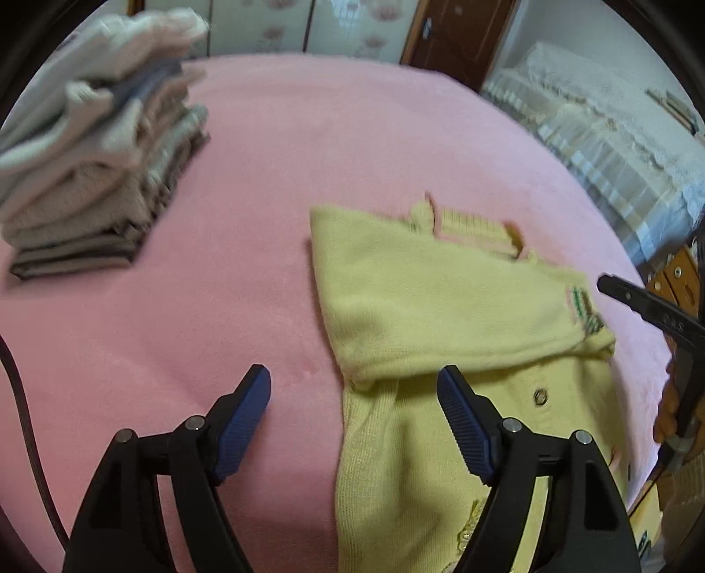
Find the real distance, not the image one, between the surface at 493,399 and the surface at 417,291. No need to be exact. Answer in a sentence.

It comes to 91 millimeters.

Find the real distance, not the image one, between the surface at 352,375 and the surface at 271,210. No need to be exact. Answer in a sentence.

It comes to 163 millimeters.

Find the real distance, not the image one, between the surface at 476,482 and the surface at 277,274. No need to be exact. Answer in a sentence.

It comes to 194 millimeters.

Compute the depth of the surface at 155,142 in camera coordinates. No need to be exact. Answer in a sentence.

Its depth is about 175 millimeters.

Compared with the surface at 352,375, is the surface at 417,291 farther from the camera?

yes

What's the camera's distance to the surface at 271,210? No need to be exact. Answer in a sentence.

It's roughly 228 millimeters from the lens.

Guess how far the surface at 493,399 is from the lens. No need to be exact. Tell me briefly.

About 156 millimeters from the camera.

